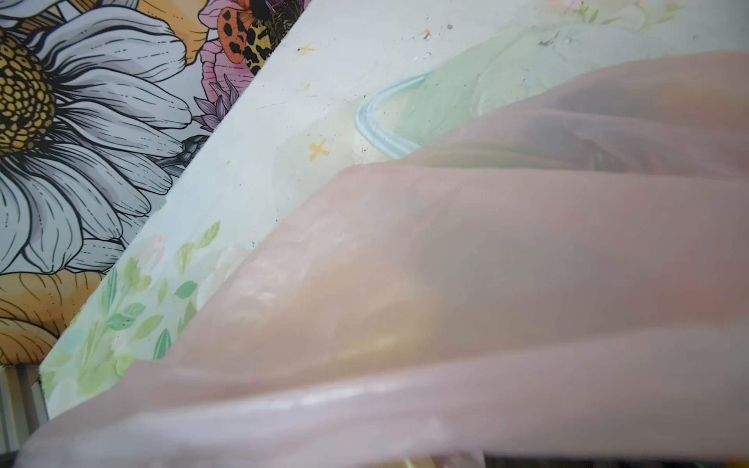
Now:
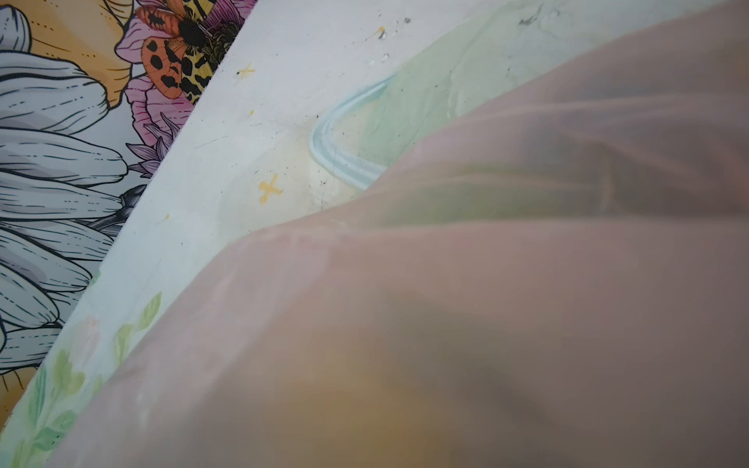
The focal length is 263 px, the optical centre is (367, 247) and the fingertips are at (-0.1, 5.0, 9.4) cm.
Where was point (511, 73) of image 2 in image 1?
[525, 83]
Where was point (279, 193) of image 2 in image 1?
[326, 154]
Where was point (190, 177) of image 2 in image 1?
[249, 132]
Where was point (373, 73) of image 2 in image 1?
[415, 67]
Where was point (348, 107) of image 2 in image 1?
[391, 92]
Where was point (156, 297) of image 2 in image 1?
[216, 224]
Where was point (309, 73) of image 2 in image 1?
[361, 59]
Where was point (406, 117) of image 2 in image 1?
[437, 106]
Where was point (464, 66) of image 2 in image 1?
[489, 72]
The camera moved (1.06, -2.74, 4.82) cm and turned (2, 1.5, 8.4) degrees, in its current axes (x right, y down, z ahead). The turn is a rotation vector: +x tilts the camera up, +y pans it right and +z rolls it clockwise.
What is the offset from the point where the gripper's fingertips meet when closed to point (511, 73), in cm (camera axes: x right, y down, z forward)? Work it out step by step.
In image 1: (525, 83)
Lens distortion: small, but non-square pixels can throw off triangulation
Estimated depth ≈ 15.3 cm
Right of the camera ≈ 8.4 cm
Down from the camera ≈ -9.5 cm
Offset = (right, down, depth) - fingertips = (8.4, -9.5, 15.3) - (-0.1, 5.0, 9.4) = (8.5, -14.5, 5.9) cm
Would closing now pinch that exact spot? no
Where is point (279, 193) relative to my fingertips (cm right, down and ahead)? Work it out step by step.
In image 1: (326, 154)
Lens distortion: small
Without the rotation = (326, 154) rotated by (-2, -1.5, -8.4) degrees = (307, 171)
Shift in x = 307 - 279 = 28 px
Pixels from centre = 307 - 367 = -60 px
Depth = (focal length × move right - pixels from centre × move ahead) / shift = (263 × 1.06 - (-60) × 4.82) / 28 = (278.78 - (-289.2)) / 28 = 567.98 / 28 = 20.3 cm
Right of the camera ≈ -6.8 cm
Down from the camera ≈ -3.9 cm
Offset = (right, down, depth) - fingertips = (-6.8, -3.9, 20.3) - (-0.1, 5.0, 9.4) = (-6.7, -8.9, 10.9) cm
Would closing now pinch that exact spot? no
